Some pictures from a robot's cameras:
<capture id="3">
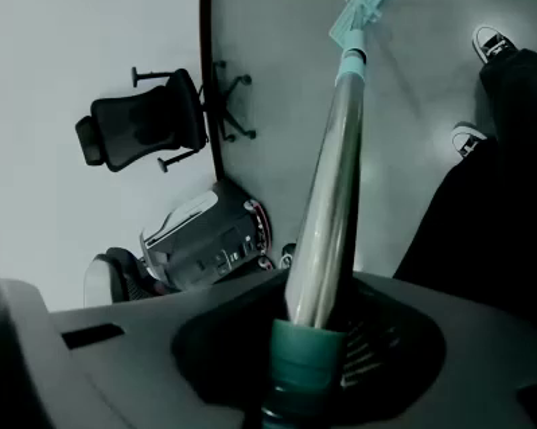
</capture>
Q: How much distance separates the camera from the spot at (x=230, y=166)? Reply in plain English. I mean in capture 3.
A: It's about 79.5 inches away.
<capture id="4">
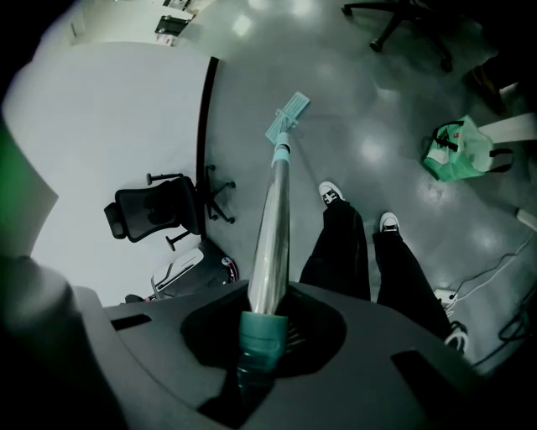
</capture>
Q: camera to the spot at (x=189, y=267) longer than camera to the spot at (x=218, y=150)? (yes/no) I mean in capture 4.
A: yes
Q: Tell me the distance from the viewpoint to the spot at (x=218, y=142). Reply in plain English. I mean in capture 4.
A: Close to 44.3 inches.
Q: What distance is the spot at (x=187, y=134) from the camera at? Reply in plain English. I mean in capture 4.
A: 41.7 inches, roughly.
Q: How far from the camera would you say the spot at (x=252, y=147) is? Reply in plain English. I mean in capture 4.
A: Somewhere near 36.0 inches.
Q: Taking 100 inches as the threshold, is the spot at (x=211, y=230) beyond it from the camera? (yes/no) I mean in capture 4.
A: no
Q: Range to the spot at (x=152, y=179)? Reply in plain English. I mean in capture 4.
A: 30.1 inches from the camera.
